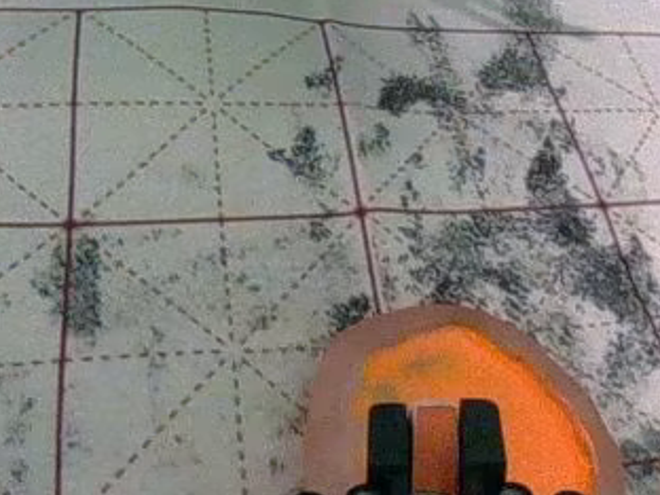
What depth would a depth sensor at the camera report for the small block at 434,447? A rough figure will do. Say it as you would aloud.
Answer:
Sixteen centimetres
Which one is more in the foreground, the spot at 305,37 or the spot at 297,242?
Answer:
The spot at 297,242
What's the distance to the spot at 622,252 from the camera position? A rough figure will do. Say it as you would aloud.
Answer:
Thirty-one centimetres
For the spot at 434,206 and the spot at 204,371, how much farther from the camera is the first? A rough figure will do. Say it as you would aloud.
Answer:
Five centimetres
